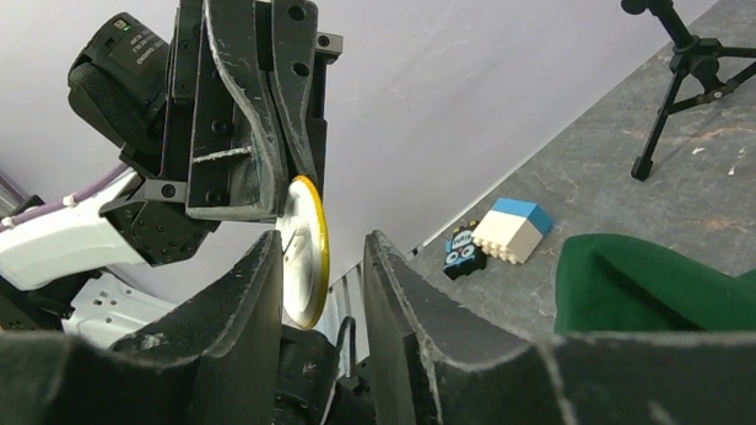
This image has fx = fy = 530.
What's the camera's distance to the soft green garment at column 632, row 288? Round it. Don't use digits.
twenty-seven centimetres
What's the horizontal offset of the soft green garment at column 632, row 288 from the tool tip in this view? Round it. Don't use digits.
sixteen centimetres to the right
